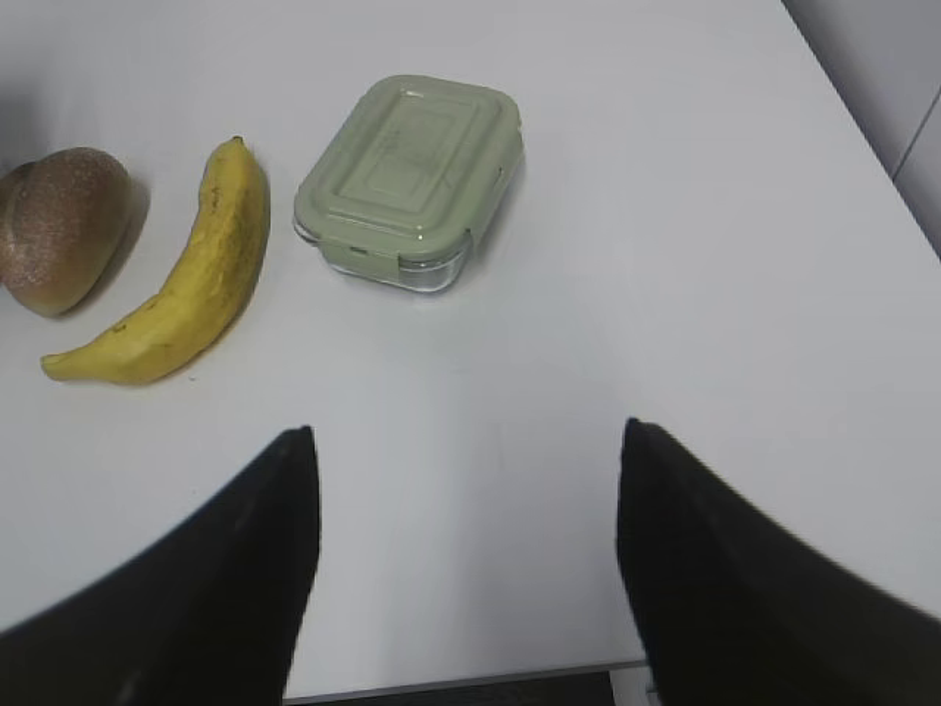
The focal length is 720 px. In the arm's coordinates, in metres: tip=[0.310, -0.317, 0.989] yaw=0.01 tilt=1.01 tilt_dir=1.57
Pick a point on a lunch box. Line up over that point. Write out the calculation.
Lunch box: pixel (413, 177)
Going straight down, the gripper lands at: (445, 677)
Gap right in the picture ~ -0.020 m
Gap up in the picture ~ 0.243 m
Picture right, in the arm's axes = (cos(yaw), sin(yaw)) = (cos(0.01), sin(0.01)) = (1.000, 0.010)
Picture up, in the arm's axes = (-sin(yaw), cos(yaw)) = (-0.010, 1.000)
Move = gap right * picture right + gap up * picture up = -0.020 * (1.000, 0.010) + 0.243 * (-0.010, 1.000) = (-0.022, 0.243) m
Target = tip + move = (0.310, -0.317) + (-0.022, 0.243) = (0.288, -0.074) m
Distance to move = sqrt((-0.022)**2 + 0.243**2) = 0.244 m
Lined up already (within 0.02 m)? 0.244 >= 0.02, so no
